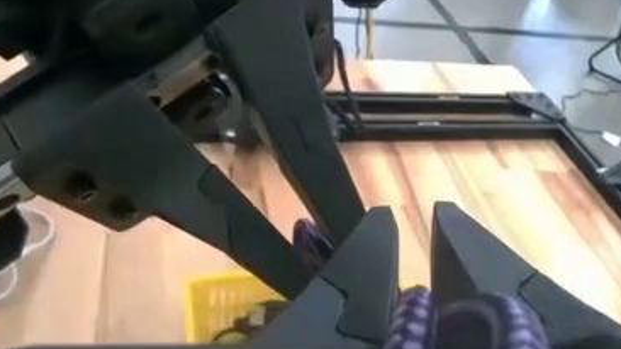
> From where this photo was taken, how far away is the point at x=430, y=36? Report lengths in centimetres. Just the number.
285
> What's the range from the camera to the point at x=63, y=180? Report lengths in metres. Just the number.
0.12
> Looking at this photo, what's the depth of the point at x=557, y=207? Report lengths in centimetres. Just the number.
59
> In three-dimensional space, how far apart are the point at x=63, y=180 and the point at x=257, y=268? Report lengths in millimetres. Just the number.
44
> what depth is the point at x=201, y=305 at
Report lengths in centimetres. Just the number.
39
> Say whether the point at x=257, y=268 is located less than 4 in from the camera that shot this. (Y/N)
N
